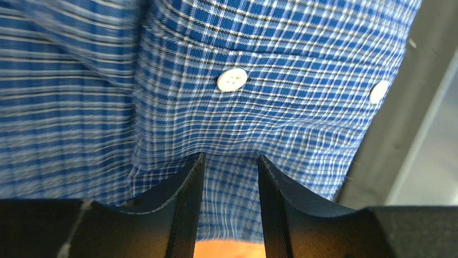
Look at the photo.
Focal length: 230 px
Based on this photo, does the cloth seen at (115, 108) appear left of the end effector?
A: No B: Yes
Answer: B: Yes
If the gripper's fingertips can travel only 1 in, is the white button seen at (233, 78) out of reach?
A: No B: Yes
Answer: B: Yes
